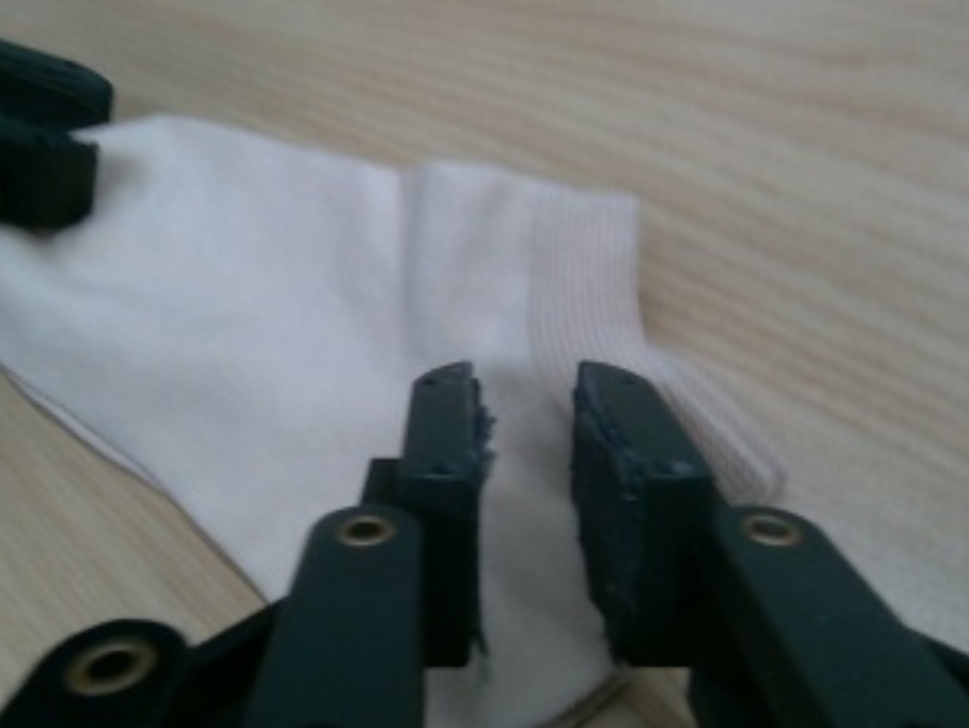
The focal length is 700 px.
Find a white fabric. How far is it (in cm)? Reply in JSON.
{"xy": [219, 325], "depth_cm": 13.9}
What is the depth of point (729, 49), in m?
0.163
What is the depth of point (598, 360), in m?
0.099
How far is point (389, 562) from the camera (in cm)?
6.3
